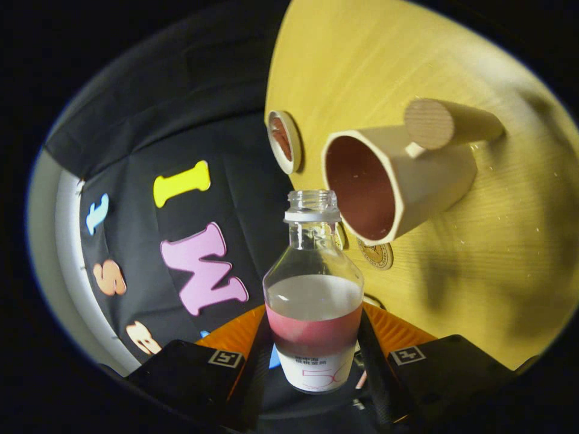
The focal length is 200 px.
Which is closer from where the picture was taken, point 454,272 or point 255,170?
point 454,272

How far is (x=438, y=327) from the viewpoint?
21.1 centimetres

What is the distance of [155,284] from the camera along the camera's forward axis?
0.630 meters

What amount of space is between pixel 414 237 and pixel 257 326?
9.77 inches

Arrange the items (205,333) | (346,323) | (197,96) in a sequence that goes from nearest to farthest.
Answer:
(346,323)
(205,333)
(197,96)

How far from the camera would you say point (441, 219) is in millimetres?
188

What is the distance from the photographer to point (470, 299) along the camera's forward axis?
15.4 centimetres

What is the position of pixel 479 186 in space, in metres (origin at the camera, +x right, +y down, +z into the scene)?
(0.186, -0.039, 0.127)

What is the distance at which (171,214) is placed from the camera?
27.98 inches

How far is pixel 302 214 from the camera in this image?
0.335ft

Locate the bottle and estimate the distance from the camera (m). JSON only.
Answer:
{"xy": [315, 283], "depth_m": 0.095}

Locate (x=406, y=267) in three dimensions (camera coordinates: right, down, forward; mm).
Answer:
(189, 95, 274)

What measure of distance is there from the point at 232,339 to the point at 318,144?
1.430ft

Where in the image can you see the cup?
[402,178]

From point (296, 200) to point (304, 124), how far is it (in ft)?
1.371

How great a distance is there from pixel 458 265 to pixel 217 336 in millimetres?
269

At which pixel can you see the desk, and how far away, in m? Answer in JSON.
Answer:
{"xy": [470, 252], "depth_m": 0.155}

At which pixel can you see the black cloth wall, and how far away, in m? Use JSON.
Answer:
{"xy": [179, 102], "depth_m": 0.668}

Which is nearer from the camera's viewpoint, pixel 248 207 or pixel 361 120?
pixel 361 120

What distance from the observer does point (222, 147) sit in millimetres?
814

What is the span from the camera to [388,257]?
31.2 centimetres
